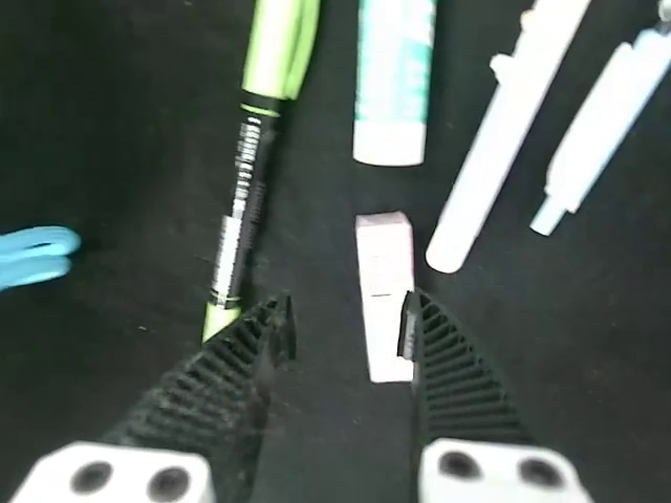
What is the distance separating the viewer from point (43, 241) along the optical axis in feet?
0.52

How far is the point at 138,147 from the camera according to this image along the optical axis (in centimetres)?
16.3

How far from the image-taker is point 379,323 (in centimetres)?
16.3

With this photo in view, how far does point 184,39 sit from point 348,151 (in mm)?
63

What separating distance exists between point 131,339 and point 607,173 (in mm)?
183

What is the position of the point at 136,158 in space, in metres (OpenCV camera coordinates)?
(-0.066, -0.030, 0.165)

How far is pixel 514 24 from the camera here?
14.6 cm

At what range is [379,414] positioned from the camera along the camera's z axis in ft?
0.64

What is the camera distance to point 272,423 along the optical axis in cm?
19.8

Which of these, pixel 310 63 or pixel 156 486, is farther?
pixel 310 63

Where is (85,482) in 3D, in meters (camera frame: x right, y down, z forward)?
(-0.038, 0.037, 0.075)

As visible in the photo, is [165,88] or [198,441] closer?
[198,441]

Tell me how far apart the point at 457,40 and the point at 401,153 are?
0.04 metres

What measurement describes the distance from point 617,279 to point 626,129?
0.05m

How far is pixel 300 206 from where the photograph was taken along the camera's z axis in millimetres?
167

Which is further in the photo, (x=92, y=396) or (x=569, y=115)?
(x=92, y=396)

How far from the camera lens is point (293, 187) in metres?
0.17

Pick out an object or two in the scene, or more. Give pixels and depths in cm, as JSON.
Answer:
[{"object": "teal-labelled tube", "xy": [395, 74], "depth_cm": 13.6}, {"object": "green pen", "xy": [257, 156], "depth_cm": 15.4}, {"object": "small white eraser", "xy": [382, 294], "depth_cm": 15.9}]
